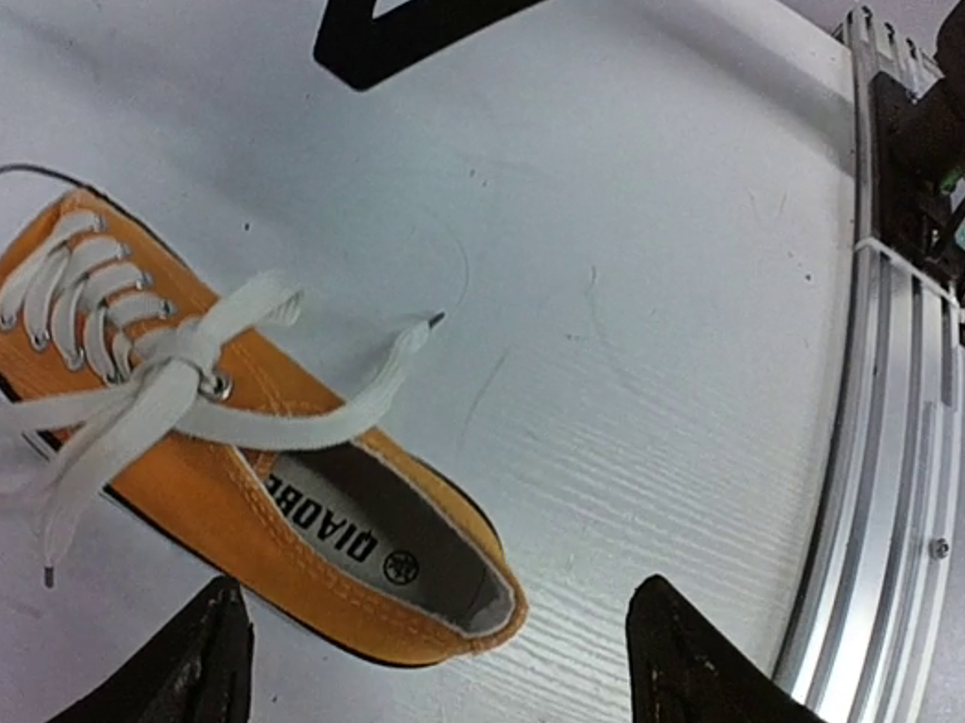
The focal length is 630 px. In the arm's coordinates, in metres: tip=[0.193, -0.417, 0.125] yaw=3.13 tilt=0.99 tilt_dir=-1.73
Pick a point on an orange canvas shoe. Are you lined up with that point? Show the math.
Orange canvas shoe: at (152, 391)
Going straight down, the gripper lands at: (395, 610)
Offset right in the picture ~ -0.066 m
Offset up in the picture ~ 0.046 m
Picture right, in the arm's axes = (cos(yaw), sin(yaw)) = (cos(3.13), sin(3.13)) = (-1.000, 0.012)
Picture up, in the arm's axes = (-sin(yaw), cos(yaw)) = (-0.012, -1.000)
Move = offset right * picture right + offset up * picture up = -0.066 * (-1.000, 0.012) + 0.046 * (-0.012, -1.000) = (0.065, -0.047) m
Goal = tip + move = (0.193, -0.417) + (0.065, -0.047) = (0.258, -0.464) m
Length of the move = sqrt(0.065**2 + (-0.047)**2) = 0.080 m
Lined up (within 0.02 m)? 0.080 >= 0.02, so no
